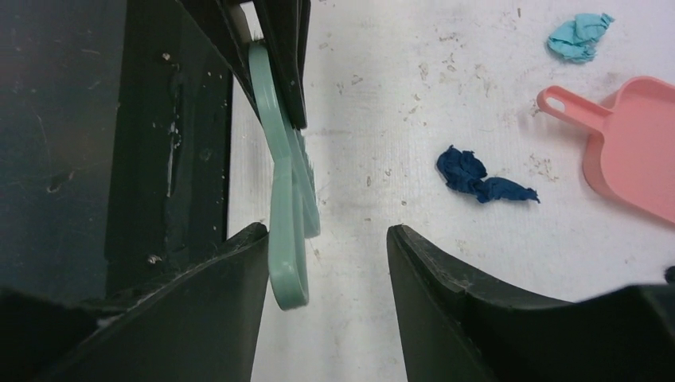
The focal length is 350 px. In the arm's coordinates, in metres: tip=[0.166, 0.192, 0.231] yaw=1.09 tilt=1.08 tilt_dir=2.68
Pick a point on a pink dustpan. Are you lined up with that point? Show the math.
Pink dustpan: pixel (629, 158)
Where the gripper would land, going straight down: (340, 251)
Error right in the picture ≈ 0.317 m
Error up in the picture ≈ 0.099 m
Picture right, in the arm's axes = (cos(yaw), sin(yaw)) = (cos(1.09), sin(1.09)) = (0.462, 0.887)
Picture up, in the arm's axes = (-sin(yaw), cos(yaw)) = (-0.887, 0.462)
Move = error right × picture right + error up × picture up = 0.317 × (0.462, 0.887) + 0.099 × (-0.887, 0.462) = (0.059, 0.327) m
Goal = tip + move = (0.166, 0.192) + (0.059, 0.327) = (0.225, 0.519) m
Length of the move = √(0.059² + 0.327²) = 0.332 m
Lined up (within 0.02 m)? 0.332 ≥ 0.02, so no
